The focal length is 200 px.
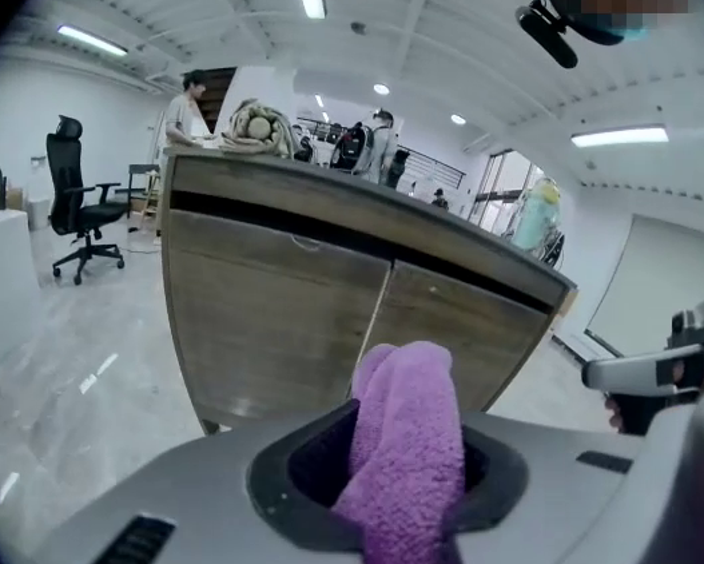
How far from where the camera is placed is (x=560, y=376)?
1321 millimetres

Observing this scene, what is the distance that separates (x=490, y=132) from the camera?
7.561 feet

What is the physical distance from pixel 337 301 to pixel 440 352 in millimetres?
233

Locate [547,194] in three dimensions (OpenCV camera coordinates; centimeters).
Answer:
(43.7, -21.8, 32.7)

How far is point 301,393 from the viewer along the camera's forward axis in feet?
1.267

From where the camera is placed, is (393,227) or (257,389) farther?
(257,389)

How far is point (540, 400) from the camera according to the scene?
37.57 inches

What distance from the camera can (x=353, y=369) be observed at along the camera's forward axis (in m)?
0.361

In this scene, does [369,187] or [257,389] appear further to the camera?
[257,389]

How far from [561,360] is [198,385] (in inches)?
135.75

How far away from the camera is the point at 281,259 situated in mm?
297

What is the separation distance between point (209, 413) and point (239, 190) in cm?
55.4

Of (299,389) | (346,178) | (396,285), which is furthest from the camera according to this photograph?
(299,389)

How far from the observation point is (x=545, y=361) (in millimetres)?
1567

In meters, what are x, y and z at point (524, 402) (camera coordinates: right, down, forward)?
(1.137, 0.795, 0.918)

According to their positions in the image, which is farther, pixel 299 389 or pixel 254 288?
pixel 299 389

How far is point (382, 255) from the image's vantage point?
0.983 ft

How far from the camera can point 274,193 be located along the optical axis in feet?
0.871

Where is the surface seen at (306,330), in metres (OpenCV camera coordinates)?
(-0.078, 0.081, 0.335)

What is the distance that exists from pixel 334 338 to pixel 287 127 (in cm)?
33.3

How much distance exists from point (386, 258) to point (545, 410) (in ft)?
5.418

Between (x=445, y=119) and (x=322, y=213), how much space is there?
7778 millimetres

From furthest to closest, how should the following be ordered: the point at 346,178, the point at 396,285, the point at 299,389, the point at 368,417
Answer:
1. the point at 299,389
2. the point at 396,285
3. the point at 346,178
4. the point at 368,417
